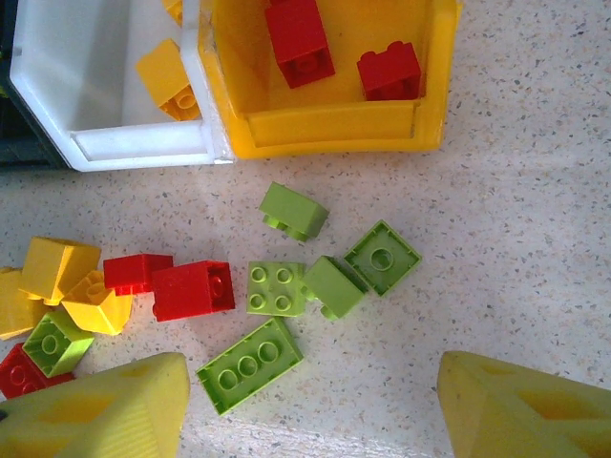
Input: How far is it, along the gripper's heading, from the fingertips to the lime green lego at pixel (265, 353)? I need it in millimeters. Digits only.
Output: 105
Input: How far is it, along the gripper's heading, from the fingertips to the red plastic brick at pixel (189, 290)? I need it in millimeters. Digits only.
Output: 117
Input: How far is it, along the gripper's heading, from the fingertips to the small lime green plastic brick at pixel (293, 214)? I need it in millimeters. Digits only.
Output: 127
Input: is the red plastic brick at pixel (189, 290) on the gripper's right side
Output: No.
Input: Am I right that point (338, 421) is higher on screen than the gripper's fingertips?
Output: No.
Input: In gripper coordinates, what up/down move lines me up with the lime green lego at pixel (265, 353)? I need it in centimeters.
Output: 9.6 down
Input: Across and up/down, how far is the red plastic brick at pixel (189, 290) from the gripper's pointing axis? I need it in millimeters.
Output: 72 left; 58 down
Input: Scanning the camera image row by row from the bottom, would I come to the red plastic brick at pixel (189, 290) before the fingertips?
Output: No.
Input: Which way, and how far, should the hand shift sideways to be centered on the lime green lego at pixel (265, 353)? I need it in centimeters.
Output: 2.7 left
